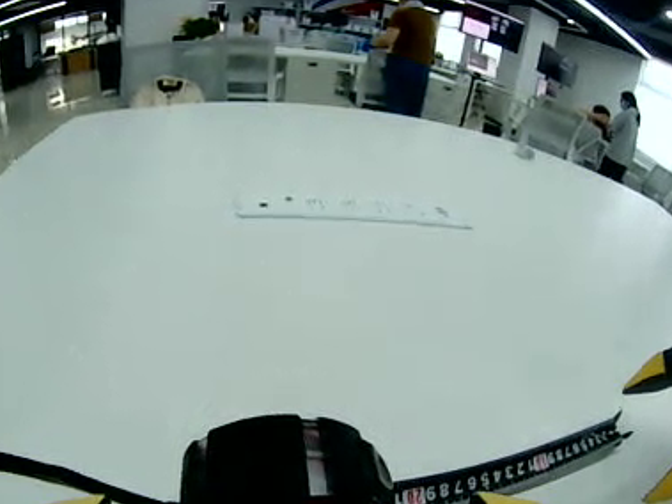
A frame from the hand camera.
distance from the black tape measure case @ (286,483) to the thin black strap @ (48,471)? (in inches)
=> I get 6.3 in.
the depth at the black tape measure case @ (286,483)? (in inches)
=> Around 4.1 in.
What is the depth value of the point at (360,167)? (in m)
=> The point at (360,167) sits about 0.583 m away.
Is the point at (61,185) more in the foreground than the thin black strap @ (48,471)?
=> No
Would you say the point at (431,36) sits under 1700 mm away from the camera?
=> No
